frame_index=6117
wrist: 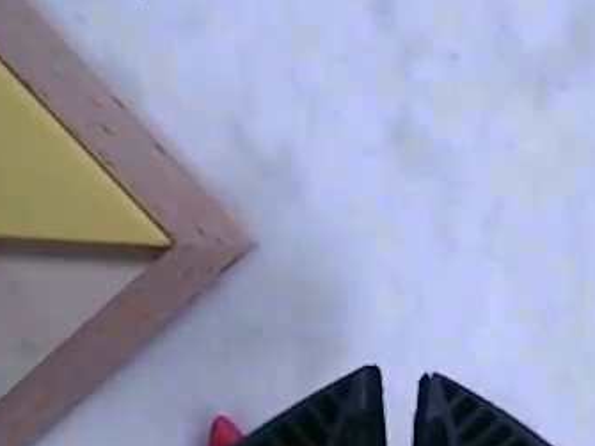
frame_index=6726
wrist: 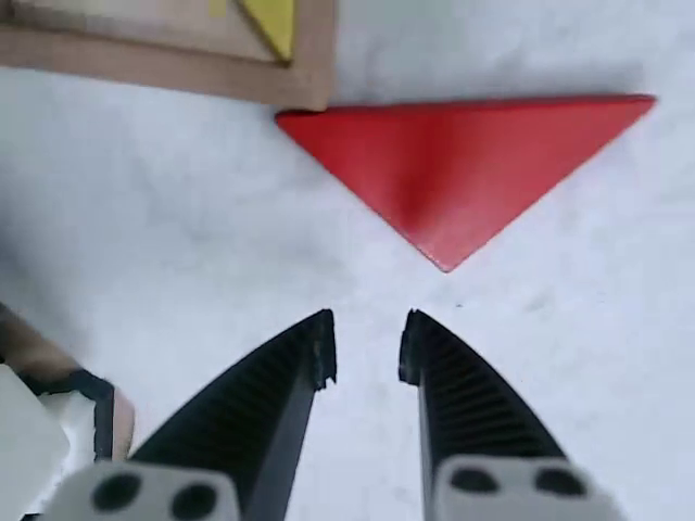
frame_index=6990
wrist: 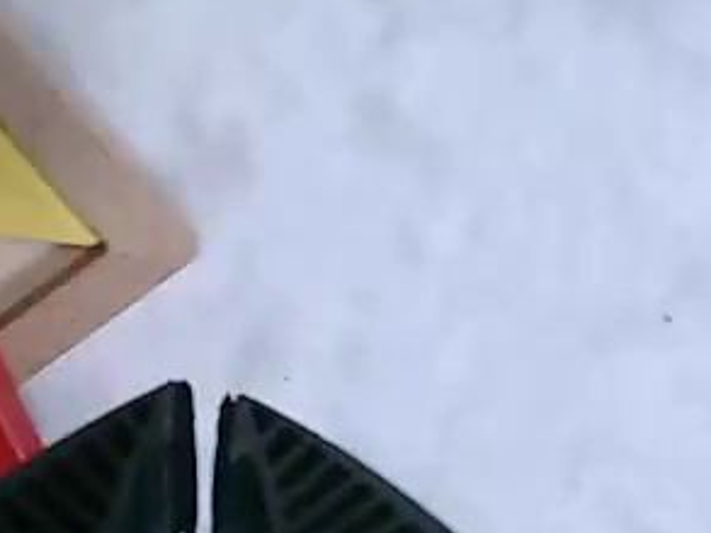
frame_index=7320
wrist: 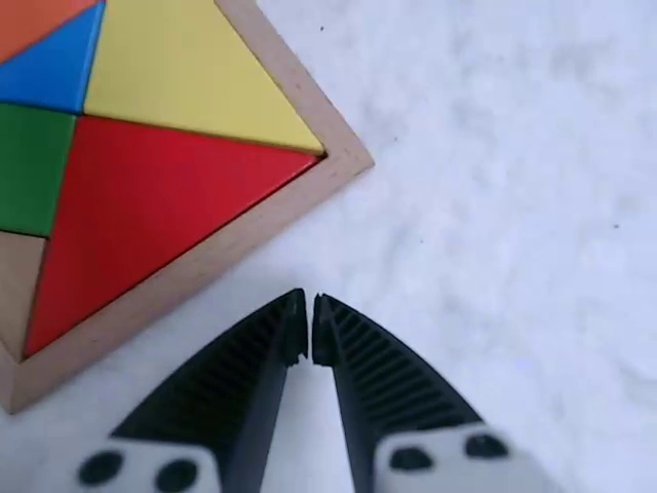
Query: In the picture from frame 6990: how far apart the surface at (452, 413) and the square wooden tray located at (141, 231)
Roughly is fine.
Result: Estimated: 6 centimetres.
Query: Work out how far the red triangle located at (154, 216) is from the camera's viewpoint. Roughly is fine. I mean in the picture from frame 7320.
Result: That's 13 centimetres.
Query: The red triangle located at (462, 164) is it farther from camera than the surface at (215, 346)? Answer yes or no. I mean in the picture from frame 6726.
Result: no
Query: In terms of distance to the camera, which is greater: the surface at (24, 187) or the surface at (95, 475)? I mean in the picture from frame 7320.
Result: The surface at (24, 187) is further away.
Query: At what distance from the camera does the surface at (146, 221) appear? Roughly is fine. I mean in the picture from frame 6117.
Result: Somewhere near 14 centimetres.
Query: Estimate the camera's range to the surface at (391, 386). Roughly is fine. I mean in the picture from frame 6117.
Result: 15 centimetres.
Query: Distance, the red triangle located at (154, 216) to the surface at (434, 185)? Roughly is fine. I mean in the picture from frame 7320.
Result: Best guess: 8 centimetres.
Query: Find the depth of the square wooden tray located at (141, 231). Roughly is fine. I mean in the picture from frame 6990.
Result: I'd estimate 16 centimetres.
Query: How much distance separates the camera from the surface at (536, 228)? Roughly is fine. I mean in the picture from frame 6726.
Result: 14 centimetres, roughly.
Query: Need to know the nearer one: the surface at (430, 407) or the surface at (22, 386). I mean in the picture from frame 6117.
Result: The surface at (430, 407) is nearer.
